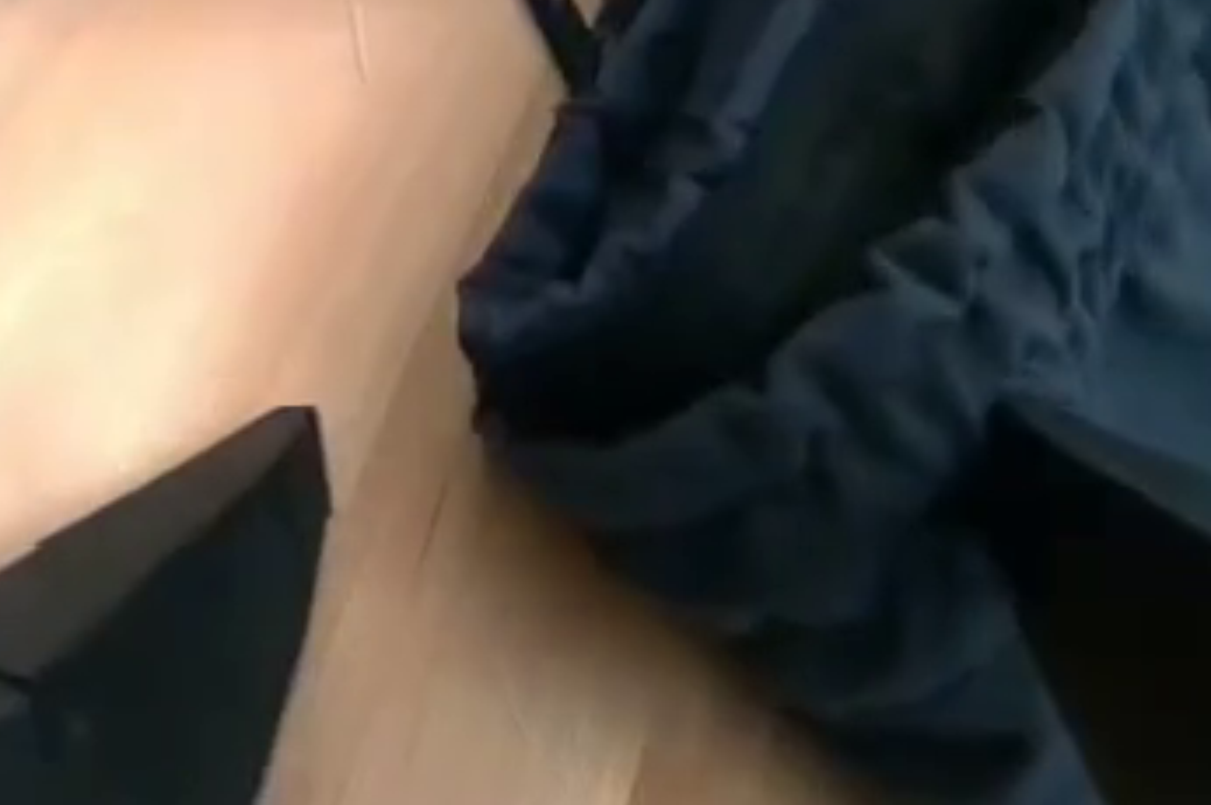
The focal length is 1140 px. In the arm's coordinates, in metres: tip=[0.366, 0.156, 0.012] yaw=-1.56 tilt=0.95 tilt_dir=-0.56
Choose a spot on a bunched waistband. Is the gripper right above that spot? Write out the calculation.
Bunched waistband: pixel (855, 316)
Going straight down, the gripper lands at: (649, 475)
Gap right in the picture ≈ 0.001 m
Gap up in the picture ≈ 0.009 m
Picture right, in the arm's axes = (cos(yaw), sin(yaw)) = (cos(-1.56), sin(-1.56)) = (0.011, -1.000)
Picture up, in the arm's axes = (-sin(yaw), cos(yaw)) = (1.000, 0.011)
Move = gap right × picture right + gap up × picture up = 0.001 × (0.011, -1.000) + 0.009 × (1.000, 0.011) = (0.009, -0.001) m
Target = tip + move = (0.366, 0.156) + (0.009, -0.001) = (0.375, 0.155) m
Distance to move = √(0.009² + (-0.001)²) = 0.009 m
Lined up (within 0.02 m)? 0.009 < 0.02, so yes
